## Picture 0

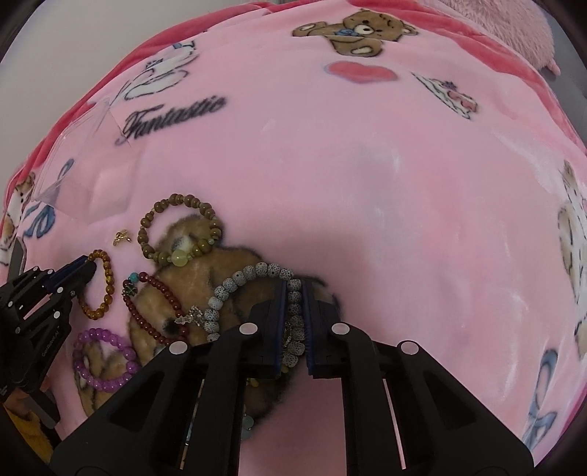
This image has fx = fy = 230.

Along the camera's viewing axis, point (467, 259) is 11.1 cm out.
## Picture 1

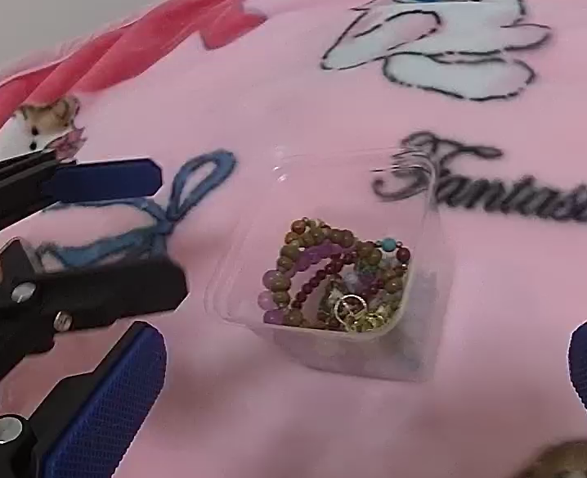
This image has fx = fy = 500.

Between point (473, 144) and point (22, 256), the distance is 34.4 cm.
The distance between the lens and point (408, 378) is 23.3 cm.
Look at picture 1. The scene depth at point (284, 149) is 35.7 cm.
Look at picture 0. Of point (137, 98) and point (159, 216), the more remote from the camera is point (137, 98).
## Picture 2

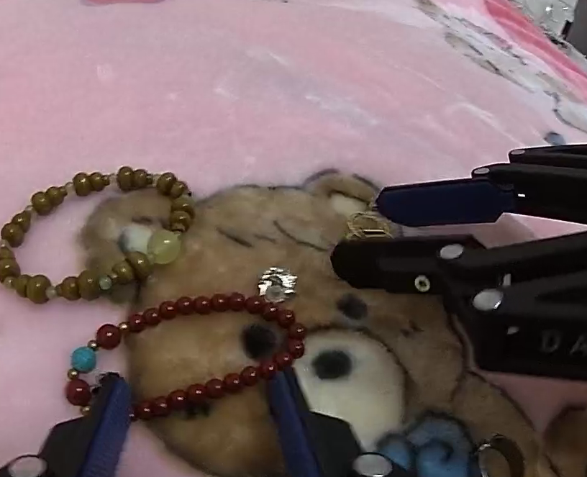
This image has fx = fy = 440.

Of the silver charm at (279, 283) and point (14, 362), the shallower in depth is point (14, 362).
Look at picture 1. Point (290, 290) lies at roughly 25.9 cm from the camera.
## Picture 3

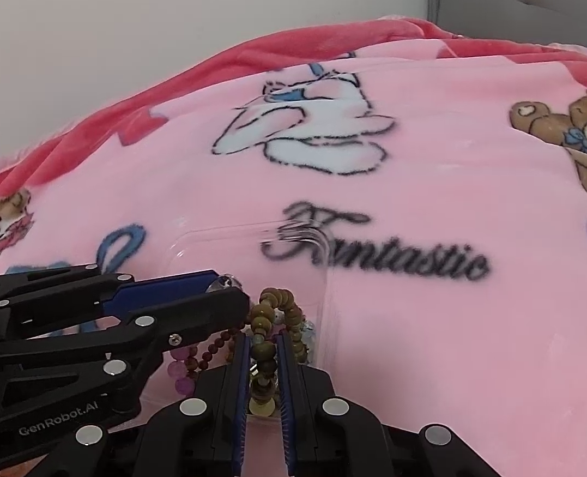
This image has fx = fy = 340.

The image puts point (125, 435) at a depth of 6.6 cm.
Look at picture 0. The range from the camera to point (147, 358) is 11.1 cm.
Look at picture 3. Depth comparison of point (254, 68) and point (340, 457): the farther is point (254, 68).
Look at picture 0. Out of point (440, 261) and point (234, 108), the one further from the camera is point (234, 108).
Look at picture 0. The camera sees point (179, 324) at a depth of 11.9 cm.
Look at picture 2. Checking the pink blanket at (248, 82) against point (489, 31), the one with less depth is the pink blanket at (248, 82).
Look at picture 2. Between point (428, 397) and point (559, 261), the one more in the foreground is point (559, 261).
